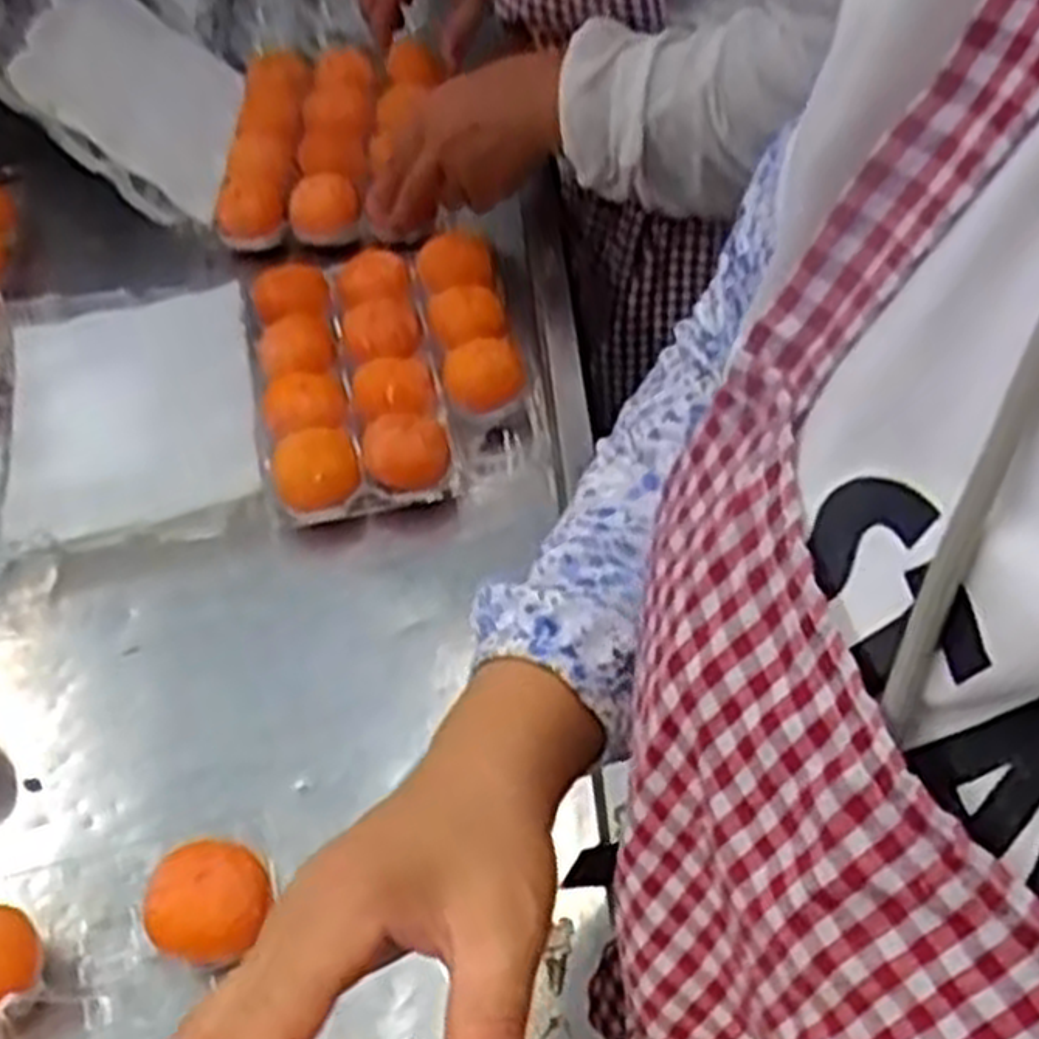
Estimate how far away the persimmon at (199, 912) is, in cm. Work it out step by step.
Edges: (142, 904), (272, 904)
True size ~ 6.0 cm
Size in pixels = 272 - 142 = 130 px
Focal length ~ 1200 px
Distance from the camera = focal length * true size / size in pixels = 1200 * 6.0 / 130 = 55.4 cm
